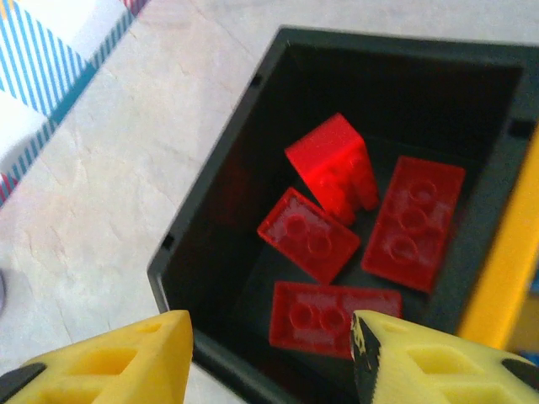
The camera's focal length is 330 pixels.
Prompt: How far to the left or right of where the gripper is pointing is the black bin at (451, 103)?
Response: 8.2 cm right.

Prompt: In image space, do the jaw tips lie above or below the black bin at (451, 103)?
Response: Below.

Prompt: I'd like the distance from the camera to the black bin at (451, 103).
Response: 14.9 cm.

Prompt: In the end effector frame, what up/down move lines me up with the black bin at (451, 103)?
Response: 4.7 cm up.

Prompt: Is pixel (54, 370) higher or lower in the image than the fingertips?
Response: Lower.

